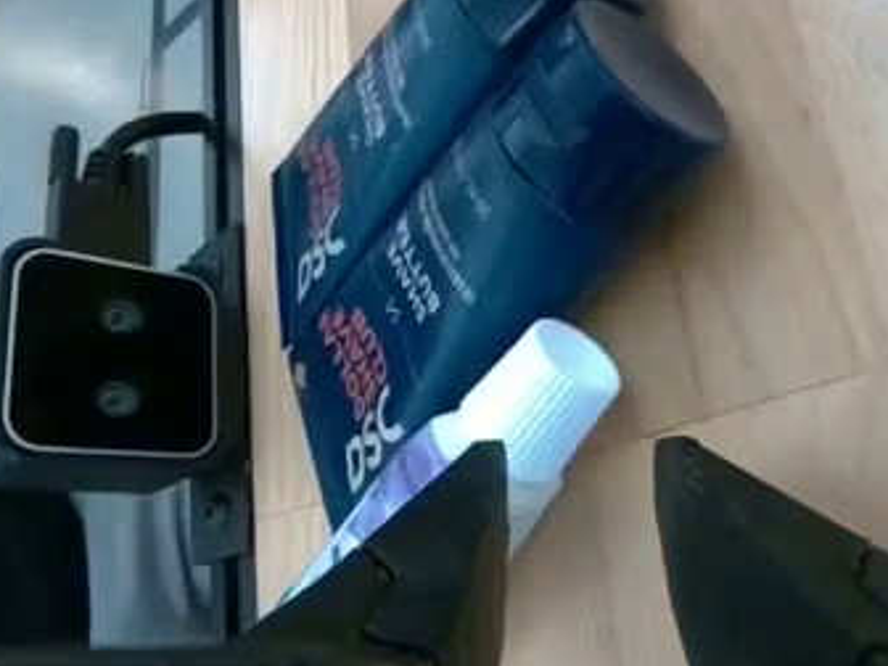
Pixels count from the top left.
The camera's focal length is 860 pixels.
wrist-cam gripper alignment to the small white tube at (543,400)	4 millimetres to the left, 6 millimetres up.
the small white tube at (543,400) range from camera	115 millimetres.
